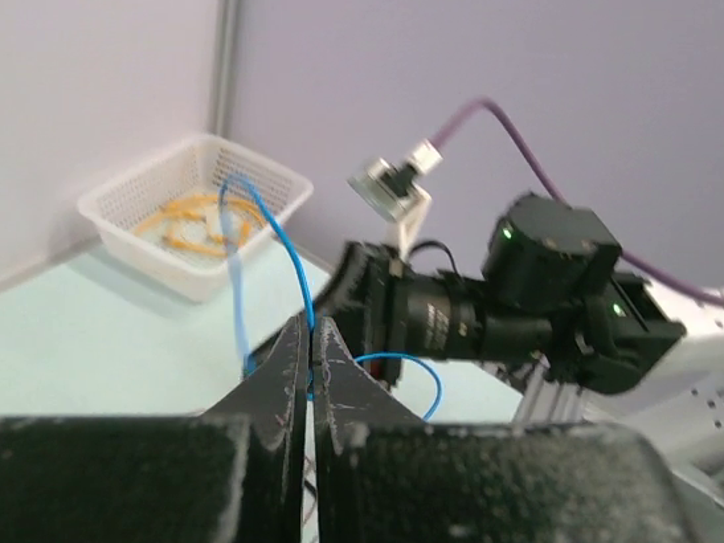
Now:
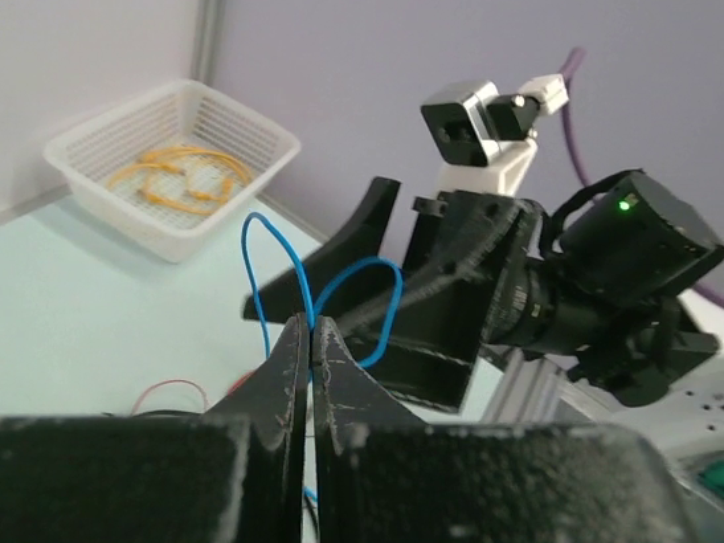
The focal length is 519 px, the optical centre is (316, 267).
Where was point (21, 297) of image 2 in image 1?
[58, 339]
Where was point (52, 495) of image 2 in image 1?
on the gripper
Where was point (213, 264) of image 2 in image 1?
[235, 302]
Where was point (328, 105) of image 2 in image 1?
[337, 148]
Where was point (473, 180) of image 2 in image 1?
moved
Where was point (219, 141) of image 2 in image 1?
[236, 188]
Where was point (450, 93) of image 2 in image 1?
moved
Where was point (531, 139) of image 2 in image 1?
moved
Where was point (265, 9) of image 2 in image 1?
[274, 66]
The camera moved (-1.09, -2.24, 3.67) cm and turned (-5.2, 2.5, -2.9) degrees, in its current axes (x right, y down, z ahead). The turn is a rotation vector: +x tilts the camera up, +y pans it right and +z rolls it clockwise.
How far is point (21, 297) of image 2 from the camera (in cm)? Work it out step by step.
Same point in image 1: (58, 339)
Lens distortion: small
Corrected for the turn = (58, 339) rotated by (5.2, -2.5, 2.9) degrees = (29, 279)
Shift in y = 279 - 297 = -18 px
Pixels from centre = 279 - 267 = 12 px
Depth = (focal length * move down - pixels from centre * move ahead) / shift = (519 * (-2.24) - 12 * 3.67) / (-18) = (-1162.56 - 44.04) / (-18) = -1206.6 / (-18) = 67.0 cm
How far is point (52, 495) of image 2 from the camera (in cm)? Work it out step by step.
Same point in image 1: it moves with the camera, so can't triangulate
Estimated depth ~ 3.2 cm
